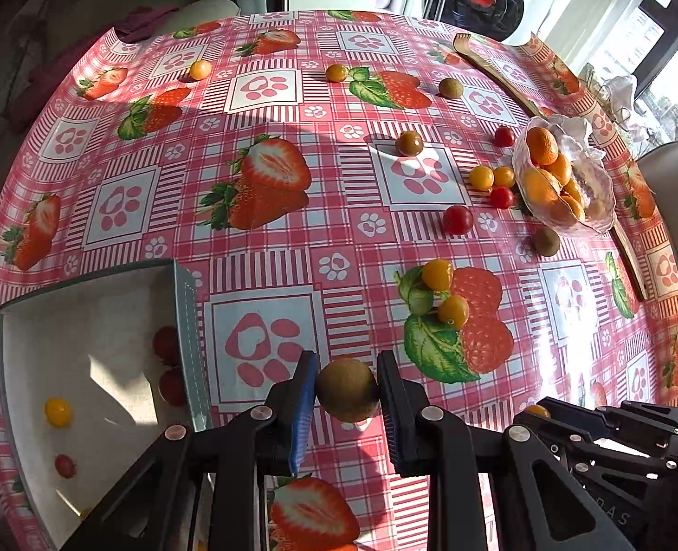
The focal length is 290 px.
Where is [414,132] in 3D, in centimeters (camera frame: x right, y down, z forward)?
(6.0, -11.6, 20.6)

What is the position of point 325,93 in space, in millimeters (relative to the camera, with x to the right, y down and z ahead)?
(-15, -180, 242)

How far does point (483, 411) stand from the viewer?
0.529 ft

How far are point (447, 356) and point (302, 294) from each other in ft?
0.332

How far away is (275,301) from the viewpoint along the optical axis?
173mm

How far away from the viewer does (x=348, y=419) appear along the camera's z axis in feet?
0.348

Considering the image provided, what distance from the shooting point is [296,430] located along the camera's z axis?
68 millimetres

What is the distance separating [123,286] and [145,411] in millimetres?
83

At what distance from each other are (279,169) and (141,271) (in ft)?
0.405

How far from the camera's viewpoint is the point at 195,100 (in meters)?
0.231

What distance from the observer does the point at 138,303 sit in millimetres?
160

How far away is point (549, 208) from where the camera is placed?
0.602 feet

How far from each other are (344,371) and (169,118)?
28.6 cm

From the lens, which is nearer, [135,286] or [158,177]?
[135,286]

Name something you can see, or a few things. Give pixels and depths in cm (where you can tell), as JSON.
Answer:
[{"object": "strawberry-print tablecloth", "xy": [298, 256], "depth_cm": 18.5}, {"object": "wooden strip", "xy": [486, 68], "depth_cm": 29.6}, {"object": "brown round fruit", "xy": [347, 389], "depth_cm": 10.3}, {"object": "bowl", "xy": [599, 210]}, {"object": "white box", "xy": [89, 339]}]

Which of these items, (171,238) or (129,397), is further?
(171,238)

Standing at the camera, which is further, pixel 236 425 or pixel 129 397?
pixel 129 397

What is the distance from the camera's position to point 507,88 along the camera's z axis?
28.7cm
